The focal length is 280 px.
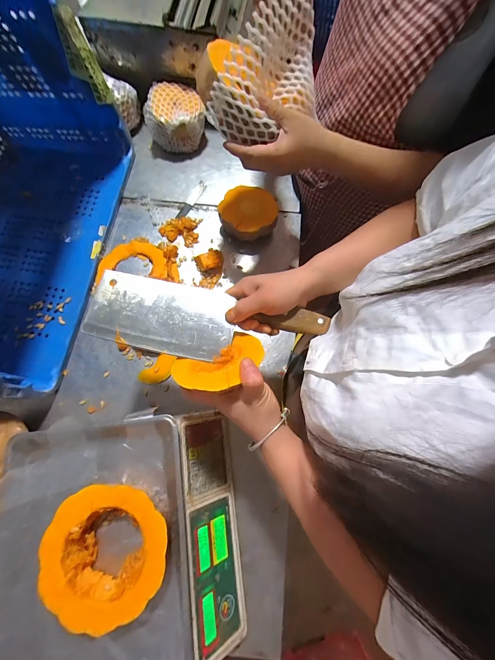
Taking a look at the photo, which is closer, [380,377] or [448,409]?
[448,409]

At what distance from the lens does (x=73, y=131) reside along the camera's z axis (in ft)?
2.085

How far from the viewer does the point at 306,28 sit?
0.368 meters

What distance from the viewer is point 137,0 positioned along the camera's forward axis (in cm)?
59.7

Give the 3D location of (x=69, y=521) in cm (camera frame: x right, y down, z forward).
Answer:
(-22.3, 23.8, 35.5)

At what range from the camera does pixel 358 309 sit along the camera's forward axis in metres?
0.244

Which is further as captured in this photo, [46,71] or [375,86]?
[46,71]

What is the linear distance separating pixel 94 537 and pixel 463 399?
1.509 ft

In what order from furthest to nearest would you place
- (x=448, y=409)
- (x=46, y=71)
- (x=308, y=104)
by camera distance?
(x=46, y=71) > (x=308, y=104) > (x=448, y=409)

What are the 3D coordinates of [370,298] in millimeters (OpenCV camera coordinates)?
(98, -26, 230)

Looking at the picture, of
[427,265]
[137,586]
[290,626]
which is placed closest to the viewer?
[427,265]

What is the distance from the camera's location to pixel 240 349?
0.349 m

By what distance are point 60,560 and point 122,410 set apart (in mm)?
226

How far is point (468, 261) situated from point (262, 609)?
1.895 ft

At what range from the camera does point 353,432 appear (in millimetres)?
214

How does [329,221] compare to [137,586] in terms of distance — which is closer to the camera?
[137,586]

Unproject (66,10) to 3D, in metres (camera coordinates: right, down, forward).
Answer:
(-0.283, -0.502, 0.431)

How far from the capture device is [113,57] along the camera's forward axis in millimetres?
633

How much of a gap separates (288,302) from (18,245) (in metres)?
0.640

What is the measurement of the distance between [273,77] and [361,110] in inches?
5.88

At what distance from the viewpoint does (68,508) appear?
358 mm

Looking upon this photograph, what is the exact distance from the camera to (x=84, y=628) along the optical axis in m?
0.330

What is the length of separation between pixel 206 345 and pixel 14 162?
2.439ft
